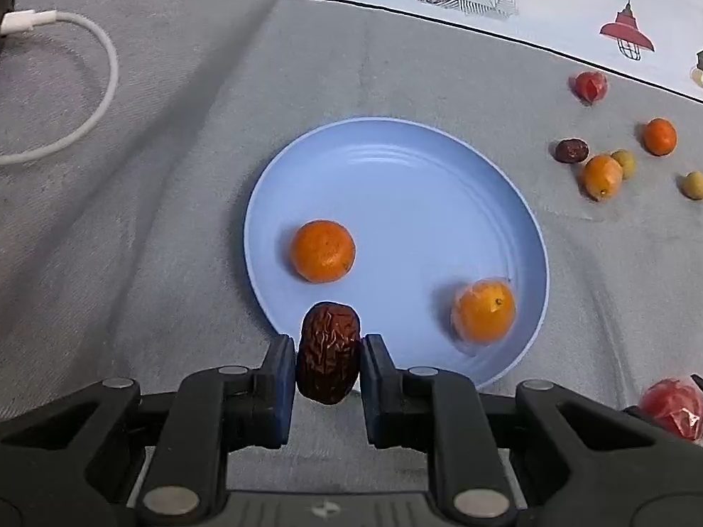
Q: Which horizontal direction does the orange at (322, 249) take toward the red fruit at (677, 403) in this image, right or left?
A: right
Q: Left or right: which way does the yellow fruit at (602, 176) travel to reach the orange at (322, 249) in this shot?
A: left
Q: Would the robot find the orange at (322, 249) narrow enough for its fingers, which open to 2 centimeters? Yes or no?
A: no
Q: Camera-relative depth: does the orange at (322, 249) move closer or farther to get to the red fruit at (677, 403)?
A: closer
Q: Using the yellow fruit at (602, 176) as the baseline, is the red fruit at (677, 403) closer to the camera or farther from it?
A: closer
Q: Should the yellow fruit at (602, 176) go down or up in the frame in order to reach the red fruit at (677, 403)?
A: down
